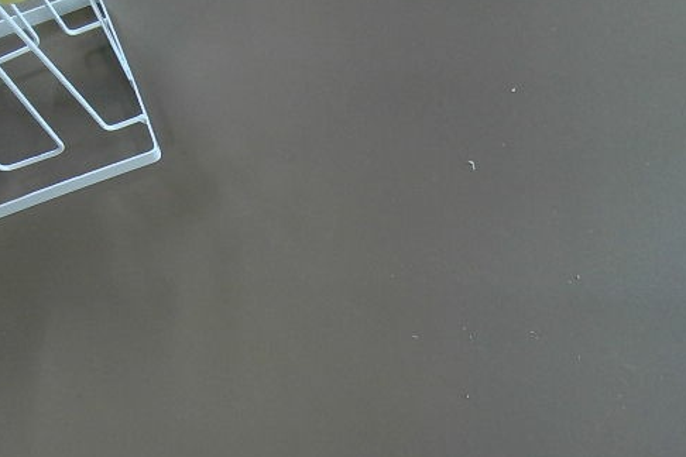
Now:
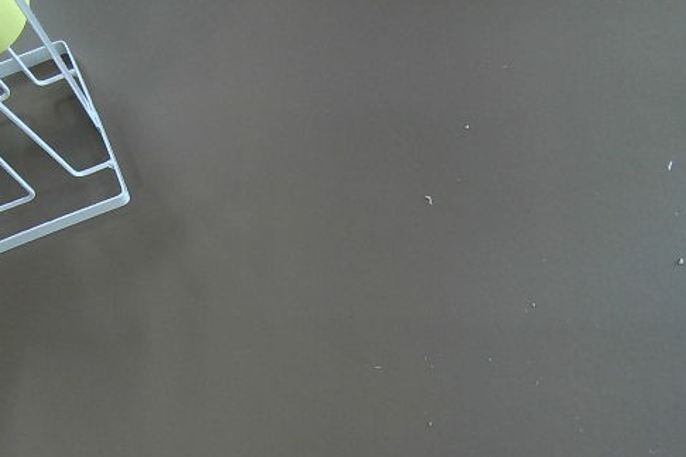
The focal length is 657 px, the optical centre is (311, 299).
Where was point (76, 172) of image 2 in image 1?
[108, 126]
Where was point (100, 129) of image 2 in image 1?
[132, 82]
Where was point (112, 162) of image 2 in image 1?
[144, 117]
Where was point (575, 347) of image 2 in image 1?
[620, 322]
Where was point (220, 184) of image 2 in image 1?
[255, 142]
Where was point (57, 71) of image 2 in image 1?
[91, 19]
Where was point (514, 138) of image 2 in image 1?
[562, 103]
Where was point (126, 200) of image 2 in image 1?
[157, 157]
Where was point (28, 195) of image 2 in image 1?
[58, 148]
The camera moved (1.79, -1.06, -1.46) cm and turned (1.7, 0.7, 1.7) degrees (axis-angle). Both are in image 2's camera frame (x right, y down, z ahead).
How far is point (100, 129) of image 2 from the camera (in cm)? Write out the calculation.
Match in image 1: (132, 82)
Lens distortion: small
Corrected for the turn = (132, 82) rotated by (-1.7, -0.7, -1.7) degrees = (119, 108)
Parallax in y = 108 - 129 = -21 px
Pixels from centre = 108 - 299 = -191 px
Depth = (focal length * move down - pixels from centre * move ahead) / parallax = (657 * (-1.06) - (-191) * (-1.46)) / (-21) = (-696.42 - 278.86) / (-21) = -975.28 / (-21) = 46.4 cm
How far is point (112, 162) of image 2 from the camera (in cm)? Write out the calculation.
Match in image 1: (144, 117)
Lens distortion: small
Corrected for the turn = (144, 117) rotated by (-1.7, -0.7, -1.7) degrees = (132, 142)
Parallax in x = 132 - 112 = 20 px
Pixels from centre = 132 - 311 = -179 px
Depth = (focal length * move right - pixels from centre * move ahead) / parallax = (657 * 1.79 - (-179) * (-1.46)) / 20 = (1176.03 - 261.34) / 20 = 914.69 / 20 = 45.7 cm
